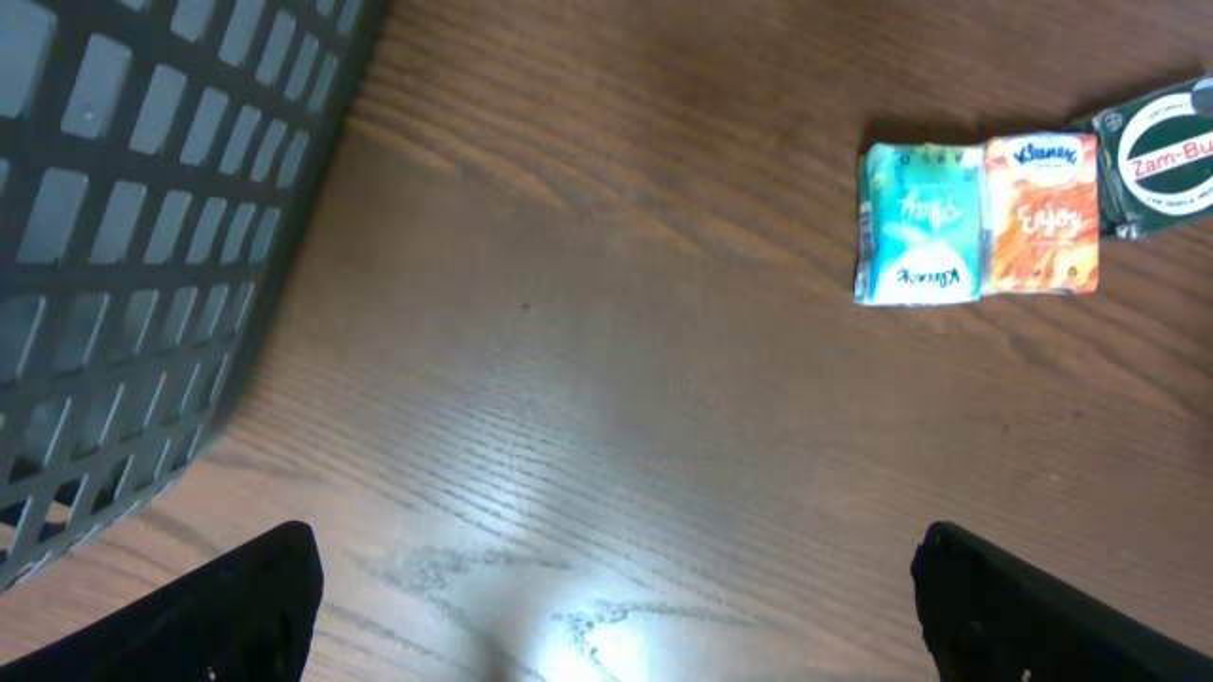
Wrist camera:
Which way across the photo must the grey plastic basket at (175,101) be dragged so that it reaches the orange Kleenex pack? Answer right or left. right
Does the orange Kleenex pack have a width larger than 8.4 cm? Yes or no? no
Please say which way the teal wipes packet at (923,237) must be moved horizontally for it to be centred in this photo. left
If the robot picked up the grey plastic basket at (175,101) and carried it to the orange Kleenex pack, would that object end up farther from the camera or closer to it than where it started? farther
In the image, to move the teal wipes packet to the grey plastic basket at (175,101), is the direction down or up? up
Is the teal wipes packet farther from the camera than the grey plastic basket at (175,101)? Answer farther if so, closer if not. farther
